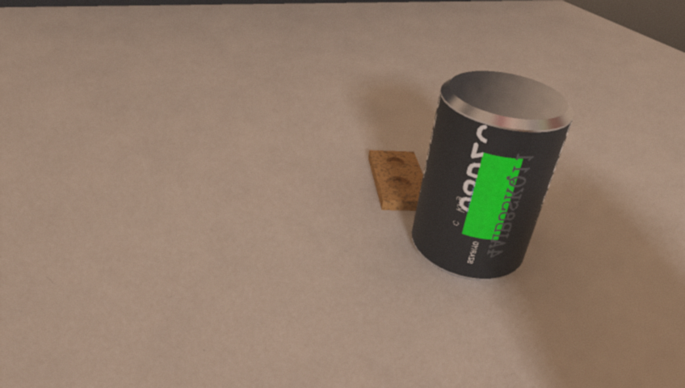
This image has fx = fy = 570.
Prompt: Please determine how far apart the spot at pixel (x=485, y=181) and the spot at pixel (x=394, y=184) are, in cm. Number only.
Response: 12.4

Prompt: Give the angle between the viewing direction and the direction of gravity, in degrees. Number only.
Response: 57

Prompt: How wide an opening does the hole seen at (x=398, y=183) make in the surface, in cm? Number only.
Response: 1.9

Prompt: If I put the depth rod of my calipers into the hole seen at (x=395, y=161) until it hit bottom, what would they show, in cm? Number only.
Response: 0.4

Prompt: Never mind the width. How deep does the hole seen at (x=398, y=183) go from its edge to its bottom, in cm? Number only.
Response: 0.4

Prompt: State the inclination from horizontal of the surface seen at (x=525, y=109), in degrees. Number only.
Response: 0

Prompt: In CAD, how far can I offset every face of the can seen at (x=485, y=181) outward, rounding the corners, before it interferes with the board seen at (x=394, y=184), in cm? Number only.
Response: 0.5

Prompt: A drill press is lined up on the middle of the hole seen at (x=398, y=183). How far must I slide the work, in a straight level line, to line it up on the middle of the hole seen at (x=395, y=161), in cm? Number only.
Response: 3.1

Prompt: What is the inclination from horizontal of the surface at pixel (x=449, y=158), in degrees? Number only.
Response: 90

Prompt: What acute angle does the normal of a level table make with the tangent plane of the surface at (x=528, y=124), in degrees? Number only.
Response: 46

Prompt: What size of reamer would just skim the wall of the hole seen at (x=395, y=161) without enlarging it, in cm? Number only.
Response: 1.4

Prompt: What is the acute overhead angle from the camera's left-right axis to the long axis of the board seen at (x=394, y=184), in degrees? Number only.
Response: 84

